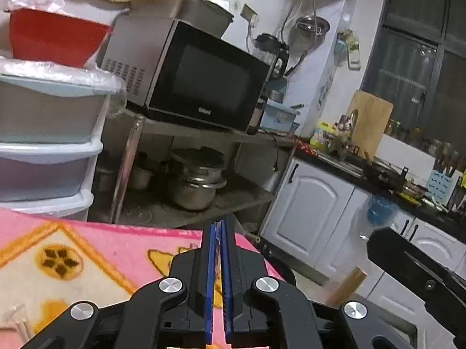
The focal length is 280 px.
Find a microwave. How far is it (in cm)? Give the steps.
Pixel: (179, 72)
Endpoints: (164, 120), (199, 29)
Span in pixels = sqrt((199 - 164)^2 + (120 - 29)^2) = 97 px
Real span: about 27.7 cm
Distance from the camera = focal length * real span / span in pixels = 280 * 27.7 / 97 = 80.0 cm
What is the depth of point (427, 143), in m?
1.632
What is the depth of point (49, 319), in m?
0.305
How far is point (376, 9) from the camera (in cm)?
174.3
